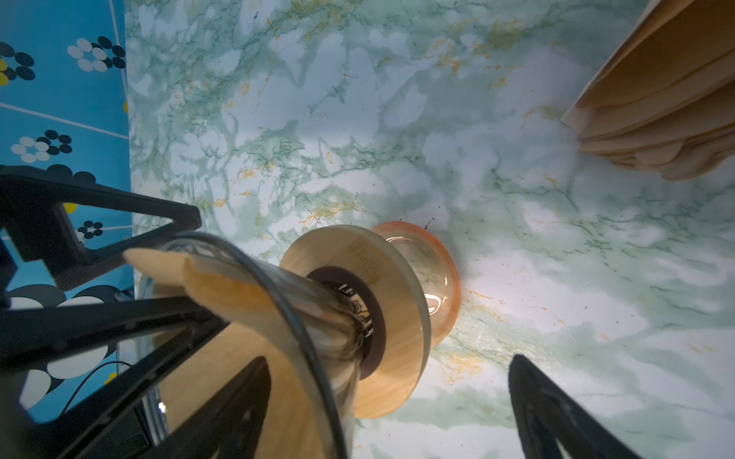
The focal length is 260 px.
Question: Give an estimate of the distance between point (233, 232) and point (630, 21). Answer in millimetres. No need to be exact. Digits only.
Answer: 412

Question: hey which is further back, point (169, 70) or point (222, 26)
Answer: point (169, 70)

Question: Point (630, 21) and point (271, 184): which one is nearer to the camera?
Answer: point (630, 21)

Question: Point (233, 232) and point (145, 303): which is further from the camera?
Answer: point (233, 232)

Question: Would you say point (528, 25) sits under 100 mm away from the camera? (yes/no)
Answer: no

